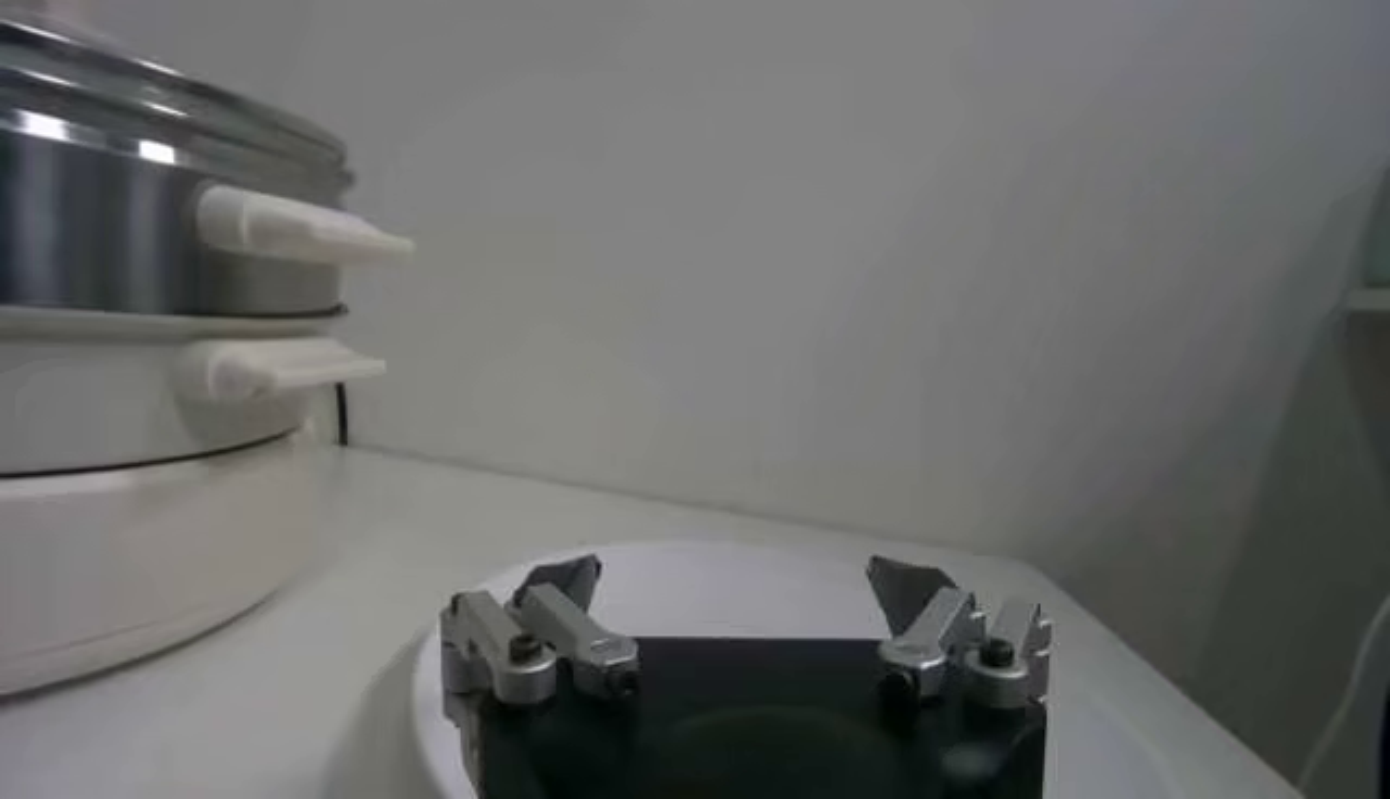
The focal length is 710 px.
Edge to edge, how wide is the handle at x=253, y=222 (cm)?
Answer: About 2.4 cm
